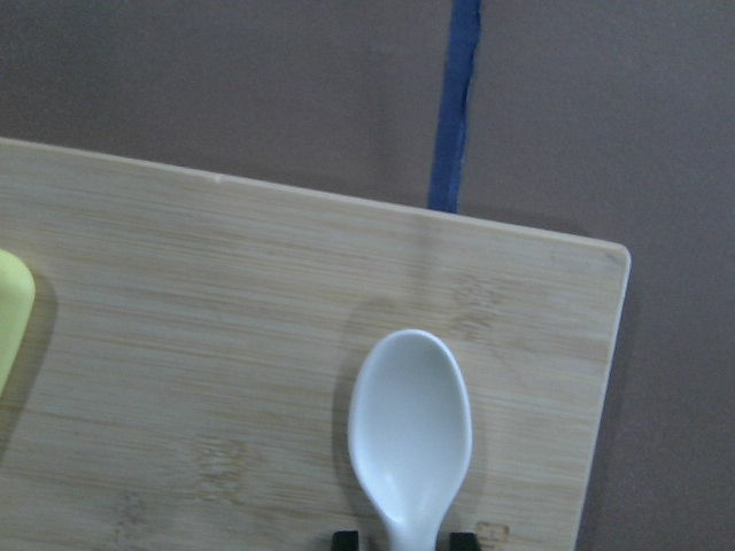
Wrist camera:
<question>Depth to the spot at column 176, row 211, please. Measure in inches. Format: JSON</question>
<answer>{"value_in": 6.2}</answer>
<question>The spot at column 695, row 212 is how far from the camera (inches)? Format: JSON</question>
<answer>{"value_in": 6.7}</answer>
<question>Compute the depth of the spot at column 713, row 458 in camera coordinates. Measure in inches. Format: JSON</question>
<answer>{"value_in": 6.9}</answer>
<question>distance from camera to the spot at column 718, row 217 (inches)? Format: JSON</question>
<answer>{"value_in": 6.7}</answer>
